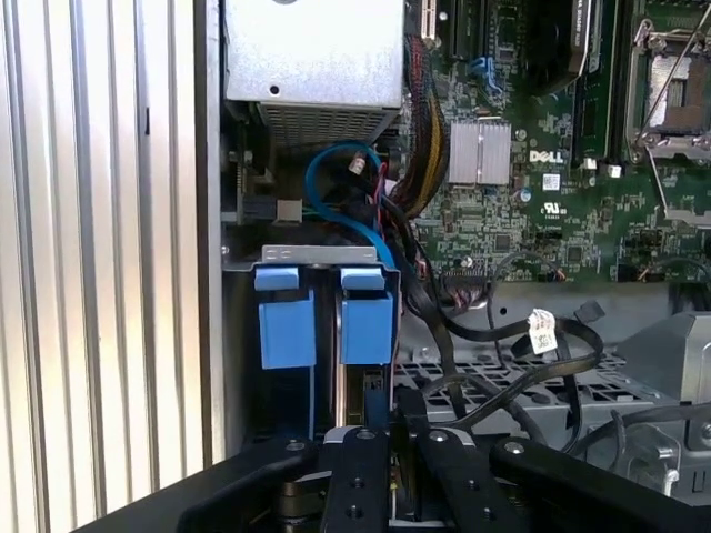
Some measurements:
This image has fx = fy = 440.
pixel 472,147 depth (cm): 30.1
more distant: pixel 371,268 or pixel 482,199: pixel 482,199
pixel 188,314 depth from viewpoint (cm): 32.3
